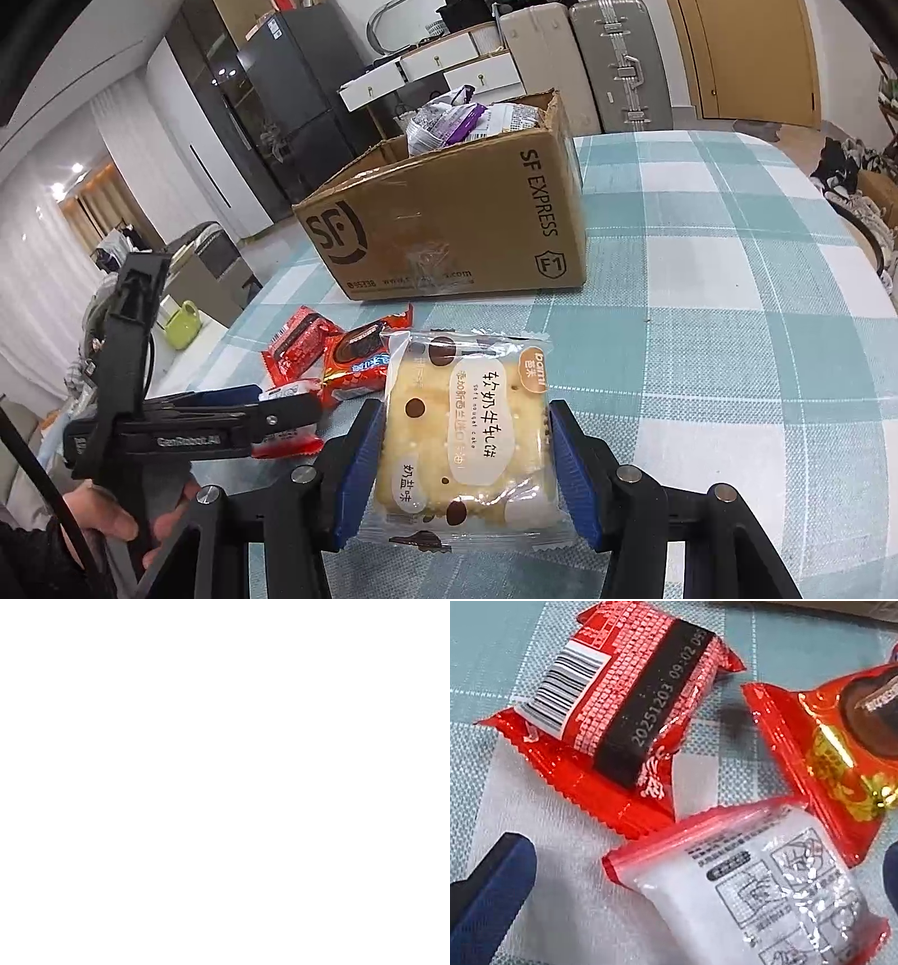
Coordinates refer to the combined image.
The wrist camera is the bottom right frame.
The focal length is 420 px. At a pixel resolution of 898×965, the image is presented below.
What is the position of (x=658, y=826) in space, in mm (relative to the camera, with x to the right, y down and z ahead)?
(-5, 15, 142)

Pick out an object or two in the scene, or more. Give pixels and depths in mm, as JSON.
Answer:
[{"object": "barcode", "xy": [565, 687], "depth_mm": 138}, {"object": "orange-red chocolate pie packet", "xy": [877, 740], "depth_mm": 143}]

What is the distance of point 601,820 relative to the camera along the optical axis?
5.56 inches

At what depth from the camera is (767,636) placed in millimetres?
195

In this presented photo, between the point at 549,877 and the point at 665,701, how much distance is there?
0.077 meters

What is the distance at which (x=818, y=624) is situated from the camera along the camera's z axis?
201 mm

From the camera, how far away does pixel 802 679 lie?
188mm

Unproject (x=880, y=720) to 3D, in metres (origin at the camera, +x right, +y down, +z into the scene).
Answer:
(0.079, -0.022, 0.146)

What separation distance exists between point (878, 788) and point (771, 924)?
6.4cm

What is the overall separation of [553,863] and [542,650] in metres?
0.098

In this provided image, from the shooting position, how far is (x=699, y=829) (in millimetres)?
128

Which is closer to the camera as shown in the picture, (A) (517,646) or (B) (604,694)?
(B) (604,694)

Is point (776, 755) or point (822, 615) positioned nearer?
point (776, 755)

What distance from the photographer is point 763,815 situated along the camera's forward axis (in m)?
0.129

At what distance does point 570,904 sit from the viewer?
145mm

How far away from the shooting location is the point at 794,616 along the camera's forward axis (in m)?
0.202

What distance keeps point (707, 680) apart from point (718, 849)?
6.2cm
